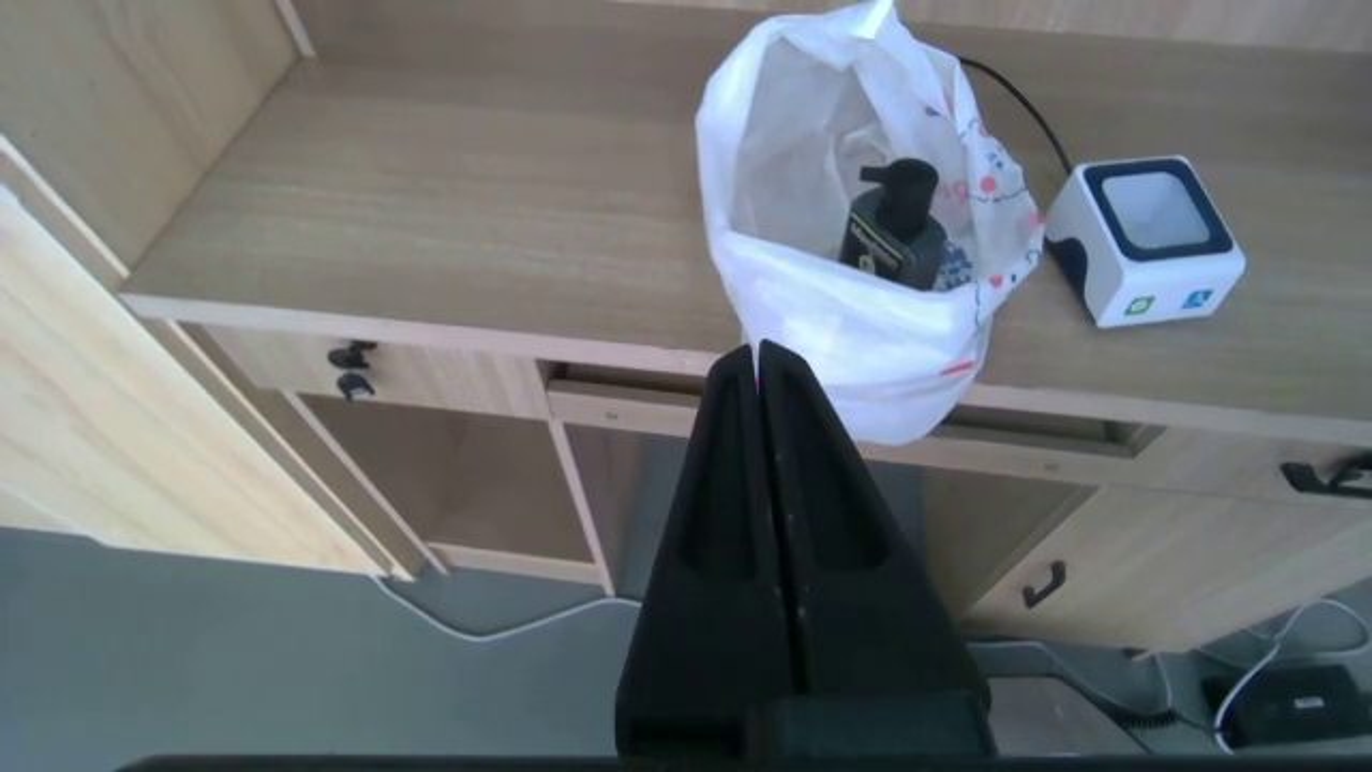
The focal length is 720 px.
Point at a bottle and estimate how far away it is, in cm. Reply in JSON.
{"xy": [892, 236], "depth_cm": 45.6}
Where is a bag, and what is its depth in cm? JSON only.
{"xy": [837, 97], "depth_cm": 62.6}
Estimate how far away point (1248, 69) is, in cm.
73.9
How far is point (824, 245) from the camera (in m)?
0.564
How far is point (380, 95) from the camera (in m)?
0.700
